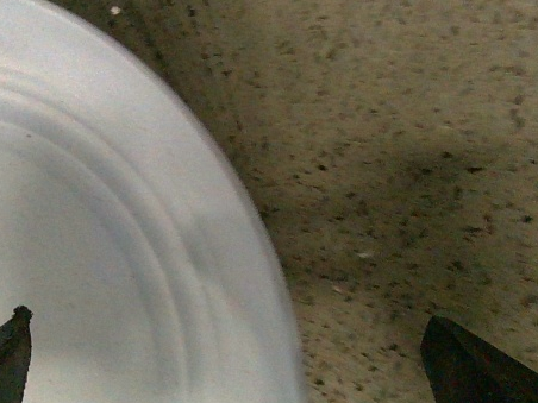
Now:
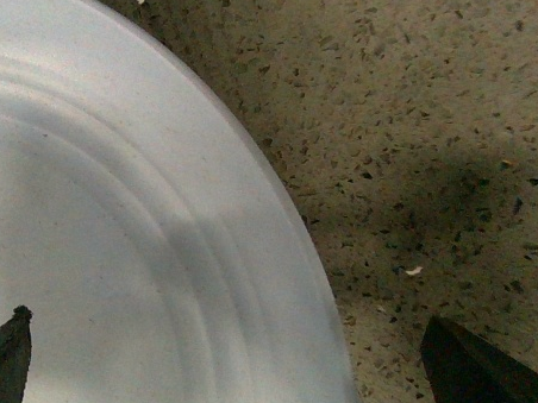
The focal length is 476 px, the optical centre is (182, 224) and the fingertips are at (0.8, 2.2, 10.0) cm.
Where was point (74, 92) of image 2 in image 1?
[54, 95]
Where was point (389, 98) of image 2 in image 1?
[340, 96]
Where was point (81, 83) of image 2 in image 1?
[60, 87]
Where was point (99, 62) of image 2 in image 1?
[76, 69]
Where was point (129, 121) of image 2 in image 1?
[105, 122]
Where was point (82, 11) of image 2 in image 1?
[62, 24]
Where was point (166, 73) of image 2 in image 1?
[135, 76]
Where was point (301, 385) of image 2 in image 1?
[260, 366]
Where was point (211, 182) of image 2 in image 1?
[178, 177]
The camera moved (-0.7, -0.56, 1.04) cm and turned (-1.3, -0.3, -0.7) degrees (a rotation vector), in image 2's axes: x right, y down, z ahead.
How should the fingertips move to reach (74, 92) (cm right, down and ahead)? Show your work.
Same point in image 1: (54, 95)
Lens distortion: small, but the point shifts too little to triangulate reliably
Depth by eye ≈ 11.8 cm
Right of the camera = (x − centre x) × depth / focal length = (74 − 182) × 11.8 / 476 = -2.7 cm
Down from the camera = (y − centre y) × depth / focal length = (92 − 224) × 11.8 / 476 = -3.3 cm
From the fingertips = (right, down, depth) − fingertips = (-2.7, -3.3, 11.8) − (0.8, 2.2, 10.0) = (-3.5, -5.5, 1.8) cm
Between the fingers? no
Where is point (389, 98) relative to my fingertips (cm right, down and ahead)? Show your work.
Same point in image 1: (340, 96)
Lens distortion: small
Without the rotation = (340, 96) rotated by (1.3, 0.3, 0.7) degrees = (345, 86)
Shift in x = 345 − 389 = -44 px
Pixels from centre = 345 − 182 = 163 px
Depth = (focal length × move right − pixels from centre × move ahead) / shift = (476 × (-0.7) − 163 × 1.04) / (-44) = (-333.2 − 169.52) / (-44) = -502.72 / (-44) = 11.4 cm
Right of the camera = (x − centre x) × depth / focal length = (389 − 182) × 11.4 / 476 = 5.0 cm
Down from the camera = (y − centre y) × depth / focal length = (98 − 224) × 11.4 / 476 = -3.0 cm
From the fingertips = (right, down, depth) − fingertips = (5.0, -3.0, 11.4) − (0.8, 2.2, 10.0) = (4.2, -5.2, 1.4) cm
Between the fingers? no
